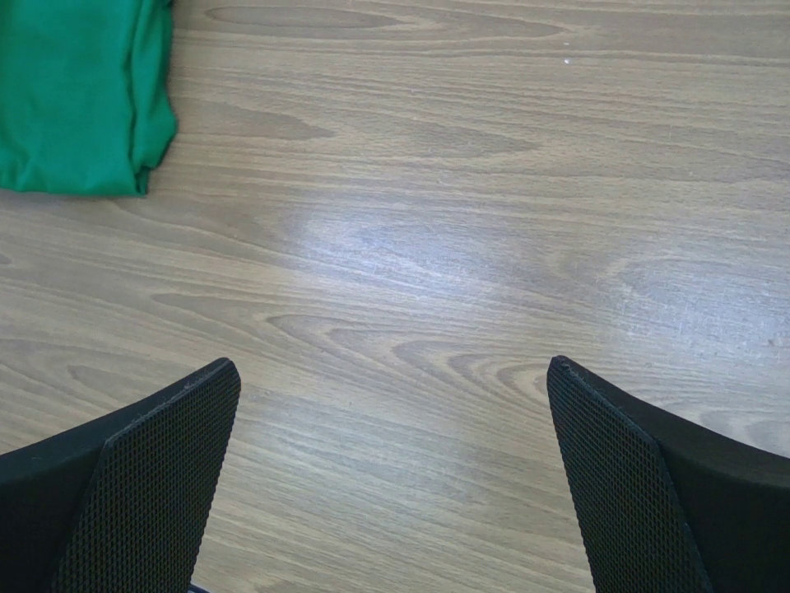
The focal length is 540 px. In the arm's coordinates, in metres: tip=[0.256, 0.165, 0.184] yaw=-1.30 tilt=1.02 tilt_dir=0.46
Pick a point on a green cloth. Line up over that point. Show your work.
Green cloth: at (25, 105)
Going straight down, the gripper lands at: (488, 371)
Offset right in the picture ≈ -0.357 m
Offset up in the picture ≈ 0.209 m
Picture right, in the arm's axes = (cos(yaw), sin(yaw)) = (cos(-1.30), sin(-1.30)) = (0.267, -0.964)
Picture up, in the arm's axes = (-sin(yaw), cos(yaw)) = (0.964, 0.267)
Move = offset right * picture right + offset up * picture up = -0.357 * (0.267, -0.964) + 0.209 * (0.964, 0.267) = (0.106, 0.400) m
Target = tip + move = (0.256, 0.165) + (0.106, 0.400) = (0.362, 0.565) m
Distance to move = sqrt(0.106^2 + 0.400^2) = 0.414 m
Lined up already (within 0.02 m)? 0.414 >= 0.02, so no
